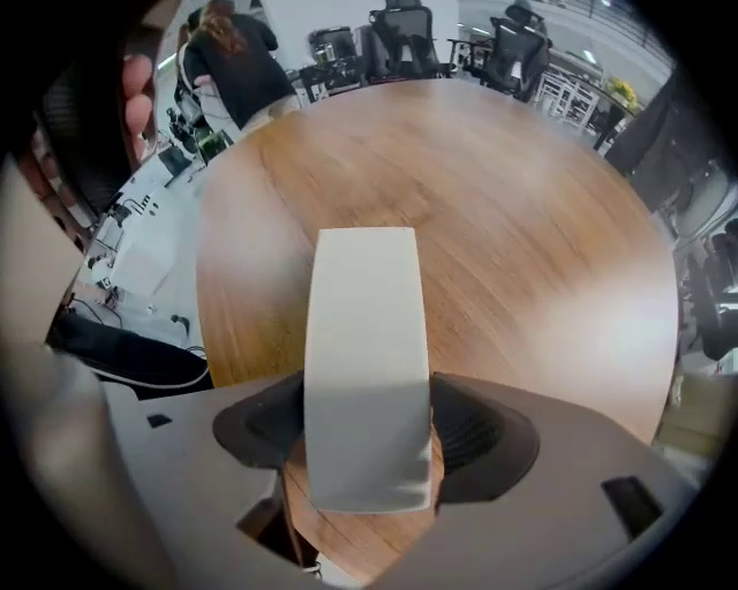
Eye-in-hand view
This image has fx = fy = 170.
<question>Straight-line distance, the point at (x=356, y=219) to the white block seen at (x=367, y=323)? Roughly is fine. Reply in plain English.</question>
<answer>Roughly 11 cm in a straight line.</answer>
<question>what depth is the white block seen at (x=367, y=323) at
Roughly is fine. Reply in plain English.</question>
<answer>7 cm.</answer>
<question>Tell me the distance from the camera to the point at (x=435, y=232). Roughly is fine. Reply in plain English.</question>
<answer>It's about 13 cm away.</answer>
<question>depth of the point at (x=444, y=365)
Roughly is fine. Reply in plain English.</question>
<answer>The camera is 10 cm from the point at (x=444, y=365).</answer>
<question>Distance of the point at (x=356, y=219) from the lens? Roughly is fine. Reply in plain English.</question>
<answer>It's roughly 15 cm from the lens.</answer>
